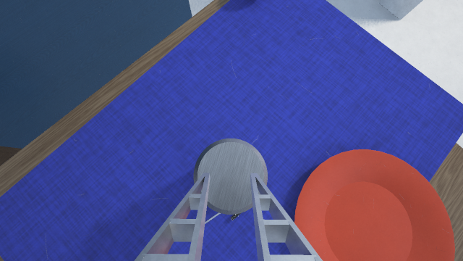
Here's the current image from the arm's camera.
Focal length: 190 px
Q: in the gripper frame, how should the end effector translate to align with the plate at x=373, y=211 in mm?
Shift it 205 mm to the right and 162 mm down.
If the gripper were to line up with the hex key, would it shift left or right?
Left, judging by the image.
What lateral correction lines the TCP up with the surface at x=241, y=128 in mm?
Roughly 16 mm to the right for the surface at x=241, y=128.
Measure the sideways offset of the surface at x=439, y=141 from the jaws. I need it in mm.
330 mm to the right, approximately.
whats the distance gripper tips -> the can
I need it in mm.
59 mm away.
Is the gripper going to be short of the plate even after moving 40 mm in the direction it points?
yes
